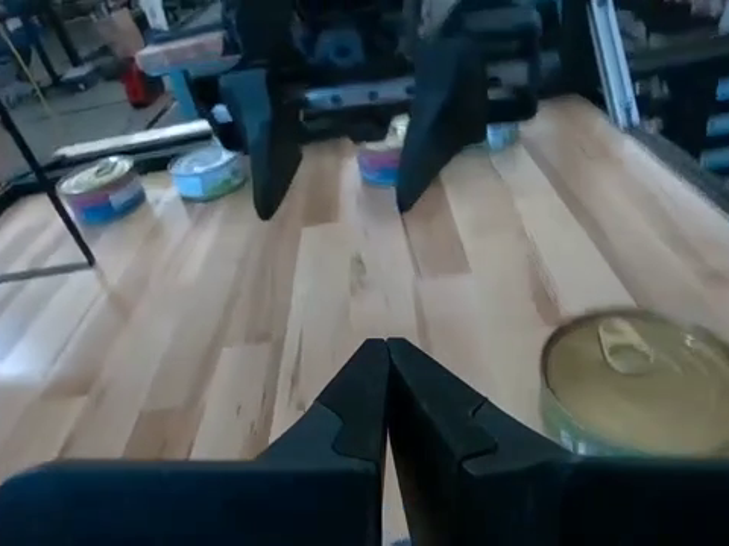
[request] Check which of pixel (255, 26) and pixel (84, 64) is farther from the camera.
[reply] pixel (84, 64)
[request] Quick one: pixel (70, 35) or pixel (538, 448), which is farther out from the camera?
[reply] pixel (70, 35)
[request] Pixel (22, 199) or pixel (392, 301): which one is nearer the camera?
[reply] pixel (392, 301)
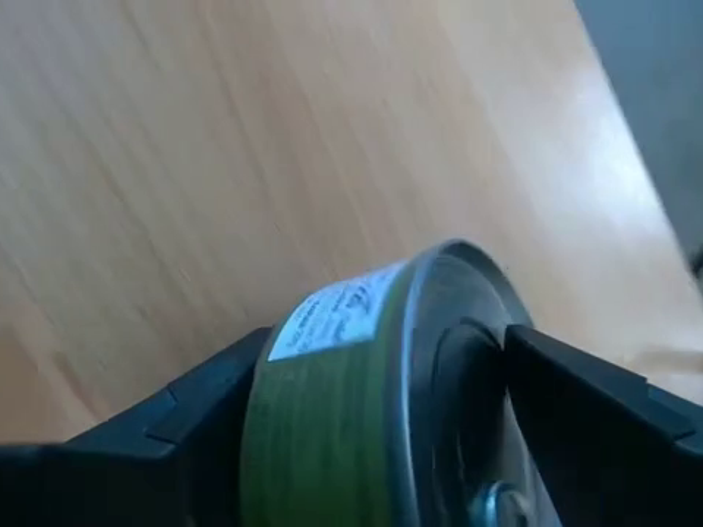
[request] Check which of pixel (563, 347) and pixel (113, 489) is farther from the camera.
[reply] pixel (563, 347)
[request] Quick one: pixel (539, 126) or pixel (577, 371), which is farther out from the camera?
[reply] pixel (539, 126)
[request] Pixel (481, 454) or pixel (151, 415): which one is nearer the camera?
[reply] pixel (151, 415)
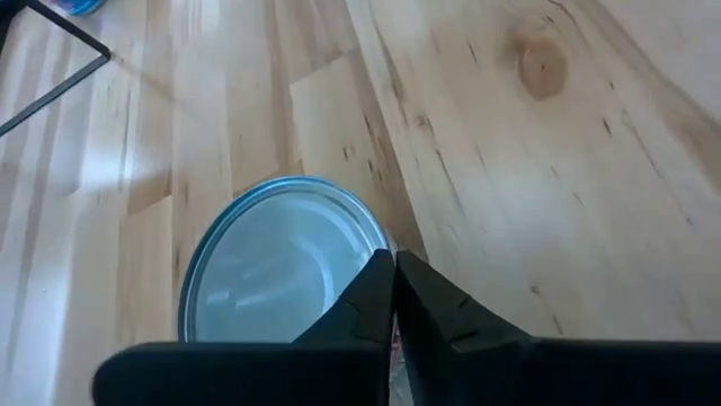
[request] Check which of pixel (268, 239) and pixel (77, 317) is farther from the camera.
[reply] pixel (77, 317)
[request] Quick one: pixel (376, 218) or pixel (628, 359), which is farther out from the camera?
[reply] pixel (376, 218)
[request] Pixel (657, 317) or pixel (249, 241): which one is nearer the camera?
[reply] pixel (657, 317)
